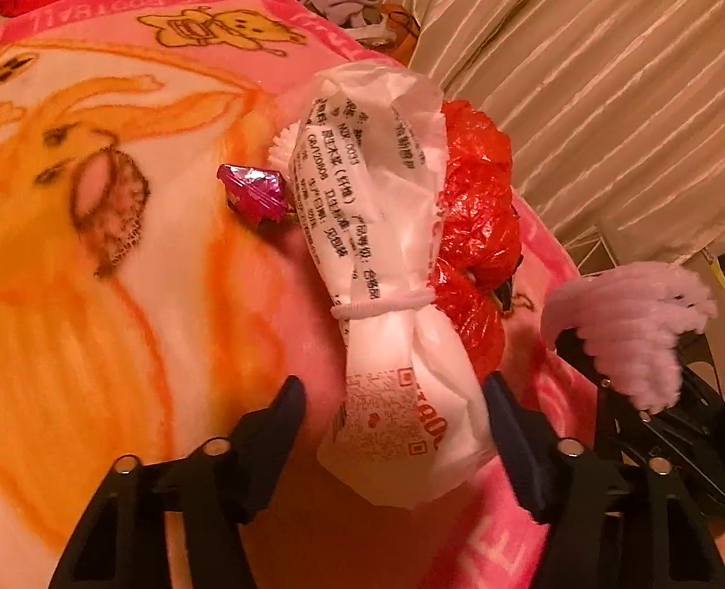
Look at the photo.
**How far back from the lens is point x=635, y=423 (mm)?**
Roughly 102 millimetres.

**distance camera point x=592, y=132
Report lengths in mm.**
The camera is 979 millimetres from point x=592, y=132.

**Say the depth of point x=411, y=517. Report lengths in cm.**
It's roughly 12.9 centimetres from the lens.

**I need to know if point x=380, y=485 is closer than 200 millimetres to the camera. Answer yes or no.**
Yes.

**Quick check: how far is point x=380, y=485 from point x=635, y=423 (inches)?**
Best guess: 4.5 inches.

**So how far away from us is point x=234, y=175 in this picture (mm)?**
Approximately 124 millimetres.

